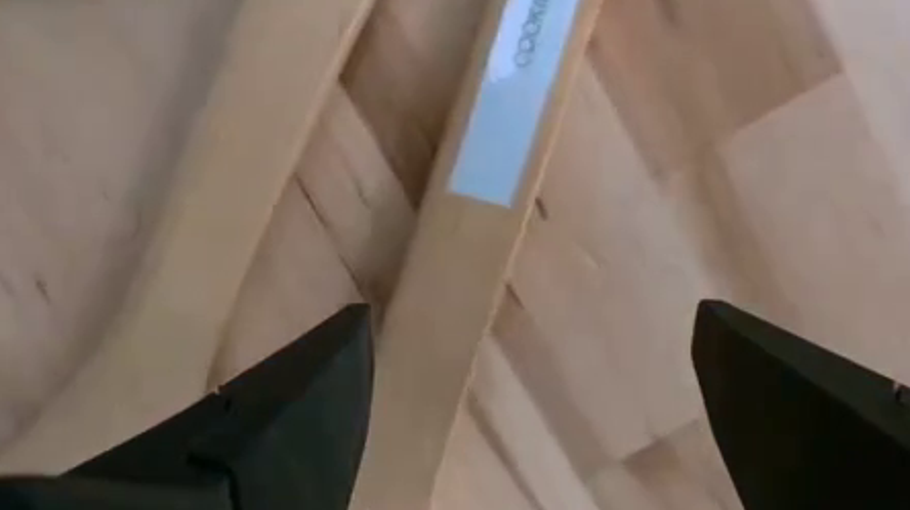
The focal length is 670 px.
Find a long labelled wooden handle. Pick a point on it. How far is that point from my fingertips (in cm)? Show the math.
Where the fingertips would meet: at (548, 323), depth ≈ 10.9 cm
Long labelled wooden handle: at (501, 152), depth ≈ 12.6 cm
Forward = object depth - fingertip depth = 12.6 - 10.9 = 1.7 cm
Right of the fingertips ≈ -0.7 cm
Down from the fingertips ≈ -2.9 cm
Total distance = √(forward² + right² + down²) = √(1.7² + (-0.7)² + (-2.9)²) = 3.4 cm
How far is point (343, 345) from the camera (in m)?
0.088
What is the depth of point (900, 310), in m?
0.139
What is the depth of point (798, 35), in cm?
13.1
